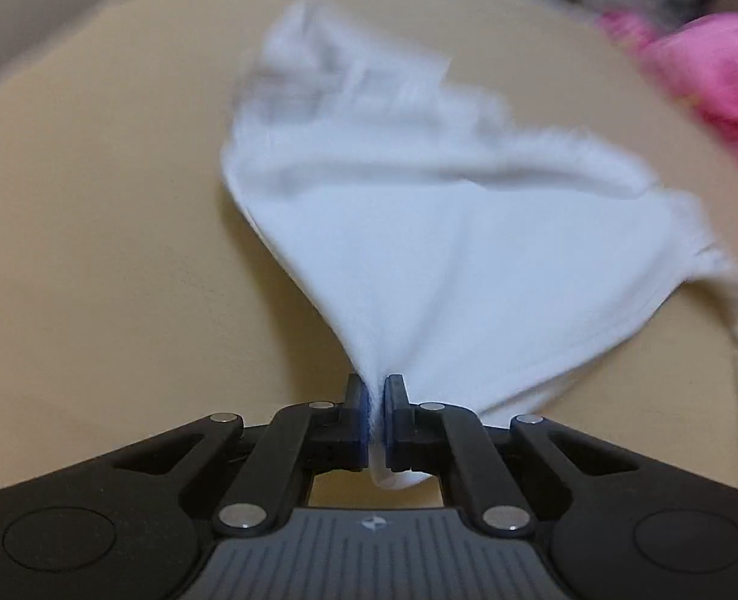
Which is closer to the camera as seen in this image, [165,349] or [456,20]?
[165,349]

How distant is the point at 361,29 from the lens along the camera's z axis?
648 mm

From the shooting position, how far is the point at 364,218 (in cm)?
31.9

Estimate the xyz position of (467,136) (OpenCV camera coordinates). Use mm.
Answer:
(98, -163, 423)

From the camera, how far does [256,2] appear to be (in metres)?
0.653

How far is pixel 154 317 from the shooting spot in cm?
27.3

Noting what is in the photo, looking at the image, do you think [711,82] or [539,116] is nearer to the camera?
[539,116]

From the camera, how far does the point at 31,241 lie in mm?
282

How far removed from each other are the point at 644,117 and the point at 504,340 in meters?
0.761

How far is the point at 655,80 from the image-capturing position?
894mm

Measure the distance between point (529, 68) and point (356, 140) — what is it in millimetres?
534

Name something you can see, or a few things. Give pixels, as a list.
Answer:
- small white long-sleeved shirt (451, 236)

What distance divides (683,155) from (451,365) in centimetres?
76.1

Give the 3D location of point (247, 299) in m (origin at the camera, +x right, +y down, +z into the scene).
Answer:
(-0.082, 0.000, 0.297)

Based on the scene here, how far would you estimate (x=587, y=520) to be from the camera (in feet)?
0.188

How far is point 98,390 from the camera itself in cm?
23.5

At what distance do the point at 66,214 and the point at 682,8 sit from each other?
2331 mm

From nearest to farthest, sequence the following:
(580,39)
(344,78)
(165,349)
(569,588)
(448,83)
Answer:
(569,588) → (165,349) → (344,78) → (448,83) → (580,39)
